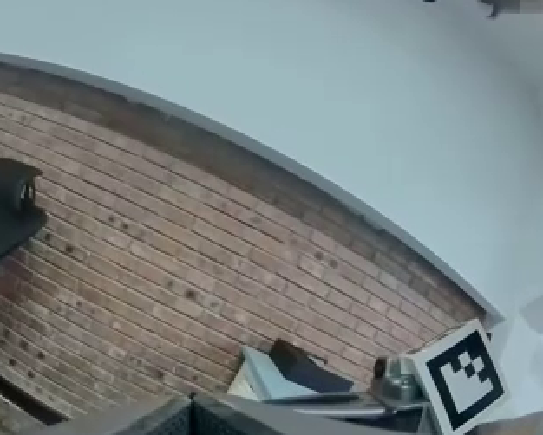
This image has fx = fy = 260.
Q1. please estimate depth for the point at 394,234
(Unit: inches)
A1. 43.9 inches, roughly.

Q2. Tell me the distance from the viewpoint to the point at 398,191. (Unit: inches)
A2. Looks like 41.9 inches.

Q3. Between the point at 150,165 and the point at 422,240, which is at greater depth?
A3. It's the point at 422,240.

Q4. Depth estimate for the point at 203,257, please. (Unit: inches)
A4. It's 36.9 inches away.

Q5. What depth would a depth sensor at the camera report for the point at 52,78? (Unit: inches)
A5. About 33.9 inches from the camera.

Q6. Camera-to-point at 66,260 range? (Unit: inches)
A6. Approximately 30.6 inches.

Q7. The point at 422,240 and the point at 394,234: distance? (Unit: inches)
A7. It comes to 4.5 inches.

